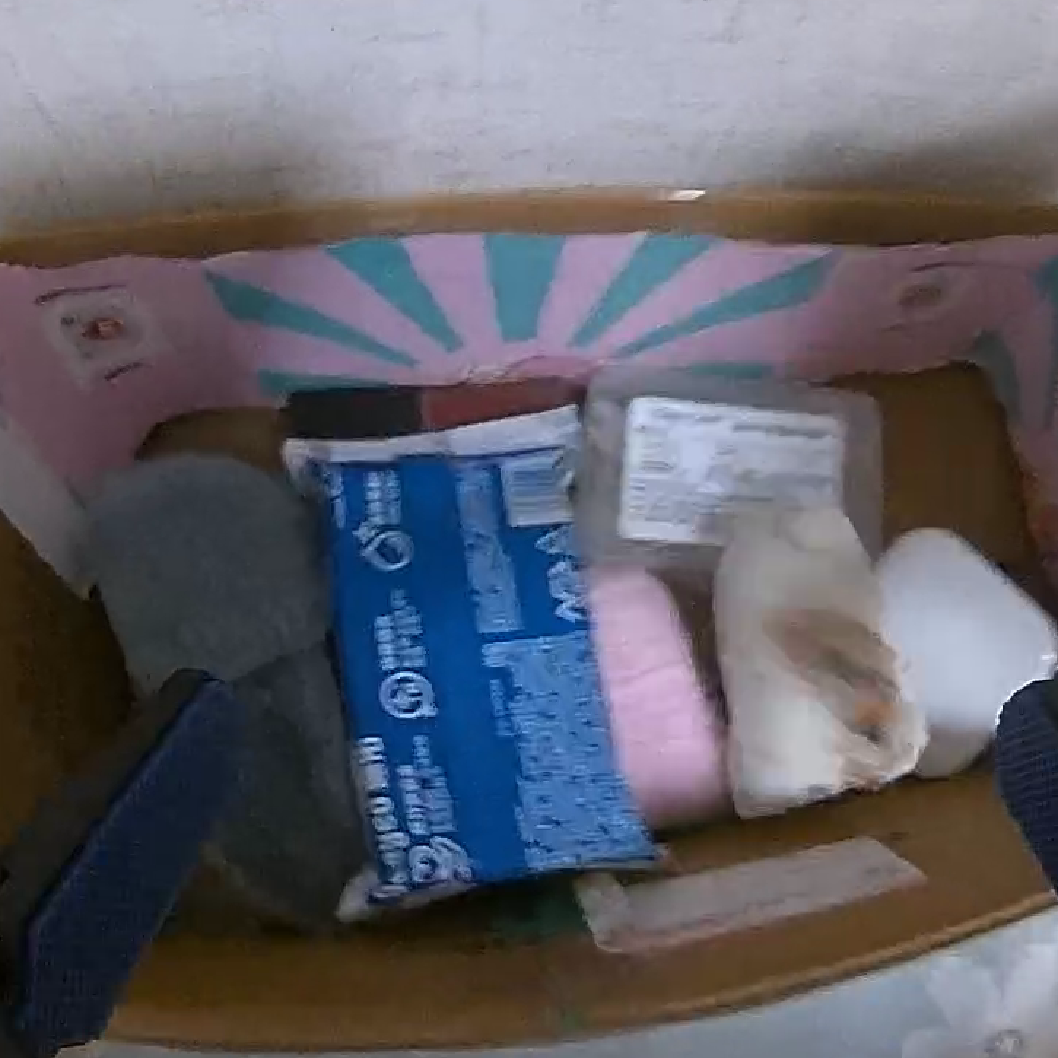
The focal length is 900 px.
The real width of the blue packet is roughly 7 cm.
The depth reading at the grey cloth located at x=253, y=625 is 22 cm.
